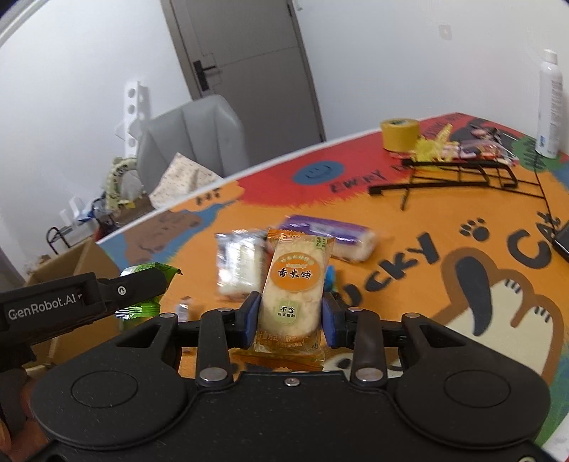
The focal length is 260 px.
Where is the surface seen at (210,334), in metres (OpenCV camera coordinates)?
(-0.026, 0.031, 0.077)

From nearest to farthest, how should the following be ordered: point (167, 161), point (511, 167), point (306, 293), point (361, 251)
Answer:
point (306, 293) → point (361, 251) → point (511, 167) → point (167, 161)

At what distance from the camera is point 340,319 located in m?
0.097

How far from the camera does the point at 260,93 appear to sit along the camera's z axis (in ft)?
5.666

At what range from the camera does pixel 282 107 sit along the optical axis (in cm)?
182.7

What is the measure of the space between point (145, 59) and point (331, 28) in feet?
4.052

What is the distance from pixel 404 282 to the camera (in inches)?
9.58

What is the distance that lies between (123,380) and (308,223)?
26.7 cm

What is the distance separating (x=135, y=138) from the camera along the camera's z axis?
1.502m

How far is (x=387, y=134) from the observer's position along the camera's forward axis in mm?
465

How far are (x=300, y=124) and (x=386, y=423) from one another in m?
2.099

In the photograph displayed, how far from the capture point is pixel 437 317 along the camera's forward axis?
0.203 m

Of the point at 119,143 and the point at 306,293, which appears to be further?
the point at 119,143

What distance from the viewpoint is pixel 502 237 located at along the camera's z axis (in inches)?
9.58

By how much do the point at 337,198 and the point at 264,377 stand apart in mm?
352

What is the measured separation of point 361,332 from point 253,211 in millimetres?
359

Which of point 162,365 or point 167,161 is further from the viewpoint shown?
point 167,161

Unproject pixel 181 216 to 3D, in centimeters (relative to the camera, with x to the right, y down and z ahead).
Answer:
(-21.1, -3.6, 47.8)

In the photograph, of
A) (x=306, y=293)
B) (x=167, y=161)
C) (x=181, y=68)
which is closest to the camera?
(x=306, y=293)

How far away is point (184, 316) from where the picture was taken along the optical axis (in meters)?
0.252

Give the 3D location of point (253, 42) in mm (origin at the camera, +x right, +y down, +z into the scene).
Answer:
(-269, -1348, 1494)

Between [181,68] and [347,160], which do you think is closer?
[347,160]

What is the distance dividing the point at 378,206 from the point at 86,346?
0.390m
